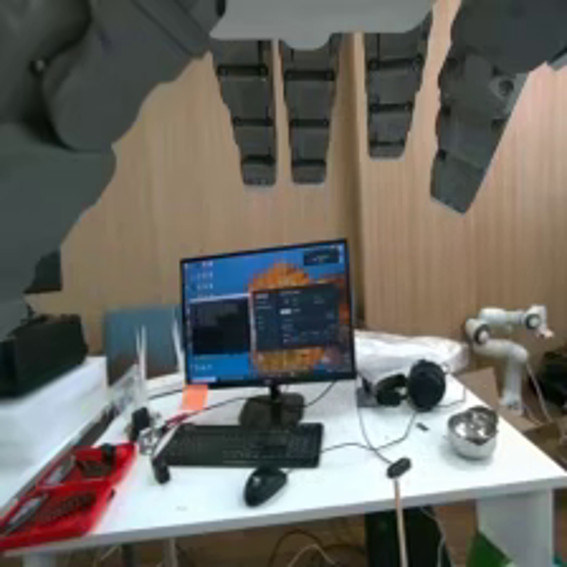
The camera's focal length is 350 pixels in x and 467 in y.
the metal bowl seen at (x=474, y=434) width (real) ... 110 mm
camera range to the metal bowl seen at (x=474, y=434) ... 806 mm
